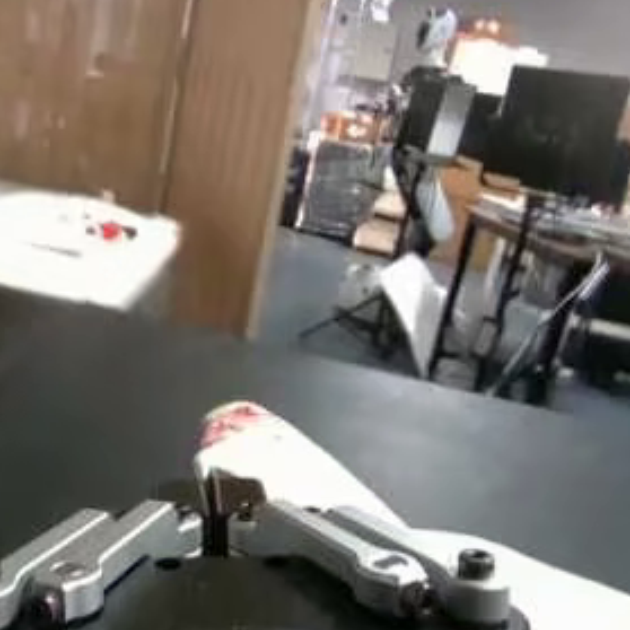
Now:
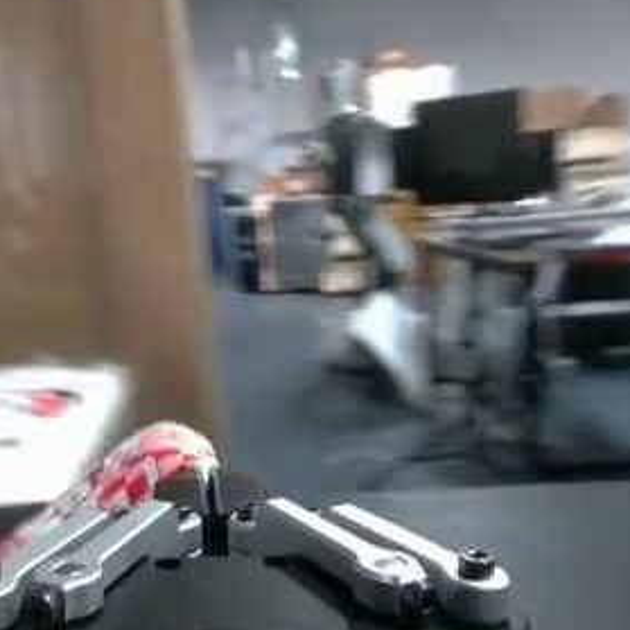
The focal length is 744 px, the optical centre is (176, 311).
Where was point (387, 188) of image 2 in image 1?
[453, 152]
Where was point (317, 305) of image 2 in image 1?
[345, 255]
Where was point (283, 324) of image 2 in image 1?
[308, 262]
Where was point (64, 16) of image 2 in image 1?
out of view
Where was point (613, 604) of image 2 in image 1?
out of view
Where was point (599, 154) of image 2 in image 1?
out of view
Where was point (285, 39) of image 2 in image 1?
out of view
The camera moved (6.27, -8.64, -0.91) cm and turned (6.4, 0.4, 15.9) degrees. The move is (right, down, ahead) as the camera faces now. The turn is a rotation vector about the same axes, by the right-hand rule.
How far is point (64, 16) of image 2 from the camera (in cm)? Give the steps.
Match in image 1: out of view, so can't triangulate
Depth by eye ≈ 138.5 cm
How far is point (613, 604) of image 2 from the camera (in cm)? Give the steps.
Match in image 1: out of view, so can't triangulate
Depth by eye ≈ 45.3 cm
